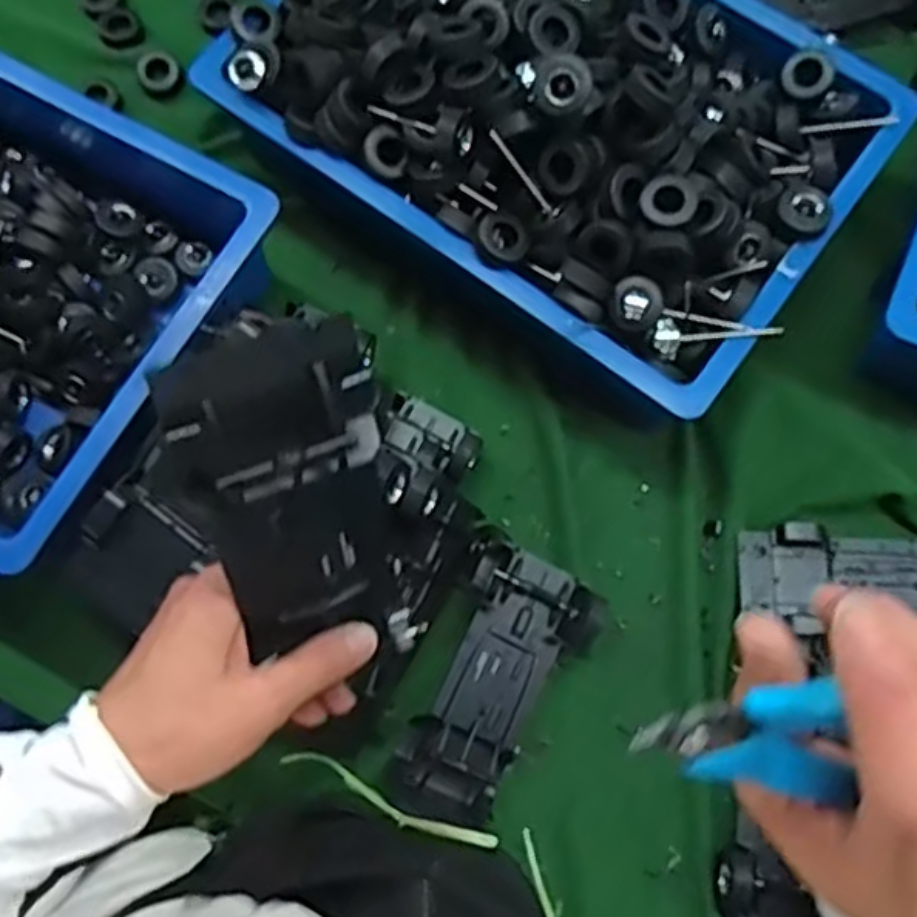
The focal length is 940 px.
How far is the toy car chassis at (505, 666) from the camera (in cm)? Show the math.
Edges: (551, 563), (437, 819)
Physical span ≈ 19.3 cm
Span in the image = √((551 − 437)² + (819 − 563)²) = 280 px
Depth = focal length × physical span / span in the image = 940 × 19.3 / 280 = 64.8 cm
